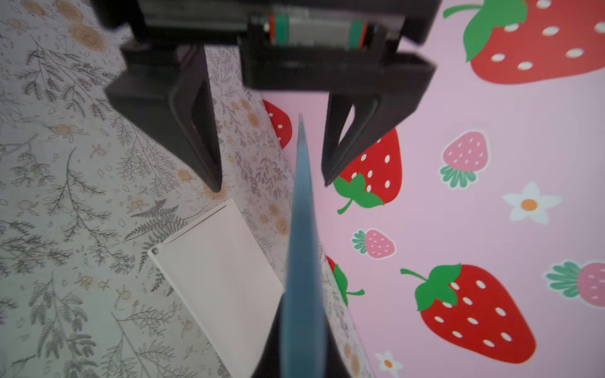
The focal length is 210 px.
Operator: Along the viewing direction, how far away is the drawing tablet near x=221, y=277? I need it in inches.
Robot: 13.8 inches
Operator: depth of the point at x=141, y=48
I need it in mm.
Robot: 70 millimetres
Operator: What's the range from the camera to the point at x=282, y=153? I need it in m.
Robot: 0.605 metres
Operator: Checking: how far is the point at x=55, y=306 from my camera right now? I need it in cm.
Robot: 21.8 centimetres
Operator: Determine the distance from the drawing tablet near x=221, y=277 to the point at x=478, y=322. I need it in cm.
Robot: 49.5 centimetres
